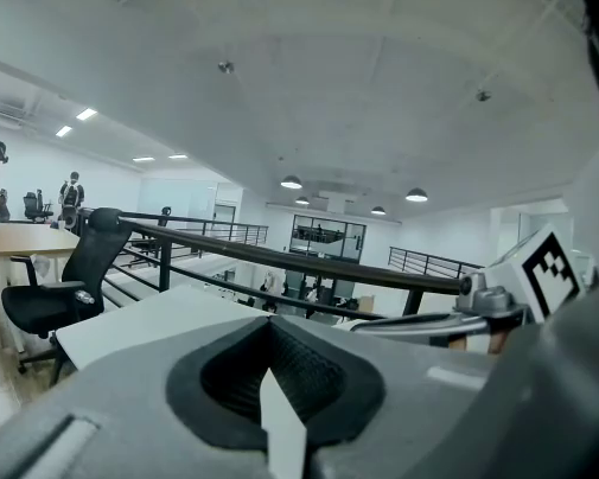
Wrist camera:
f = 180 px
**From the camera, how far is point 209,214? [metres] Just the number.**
5.674

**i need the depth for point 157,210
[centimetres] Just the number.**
548.6

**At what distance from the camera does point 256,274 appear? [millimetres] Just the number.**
9306

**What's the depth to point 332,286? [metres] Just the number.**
8.518

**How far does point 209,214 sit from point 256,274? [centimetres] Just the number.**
466.2

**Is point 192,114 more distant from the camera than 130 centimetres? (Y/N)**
Y.

